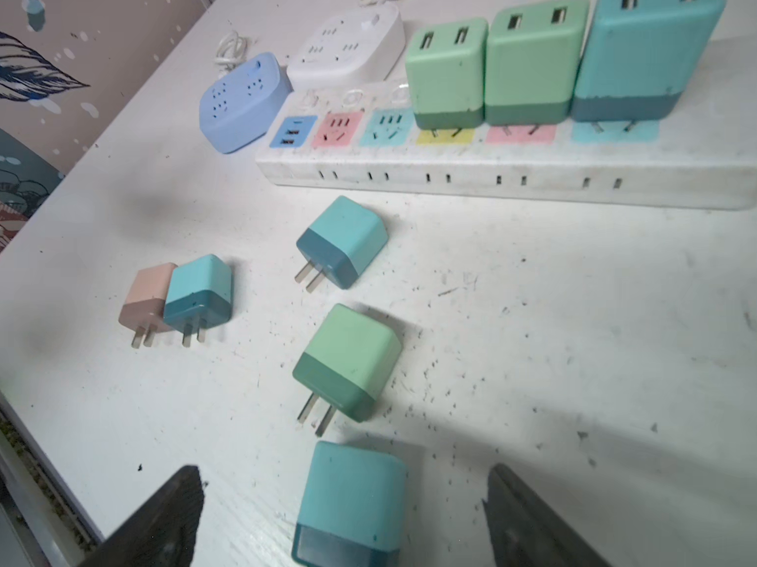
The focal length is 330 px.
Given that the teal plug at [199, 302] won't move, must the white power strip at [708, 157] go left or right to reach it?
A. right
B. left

B.

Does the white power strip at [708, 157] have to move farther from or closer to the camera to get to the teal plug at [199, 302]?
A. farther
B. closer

A.

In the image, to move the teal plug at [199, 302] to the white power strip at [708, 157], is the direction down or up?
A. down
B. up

B.

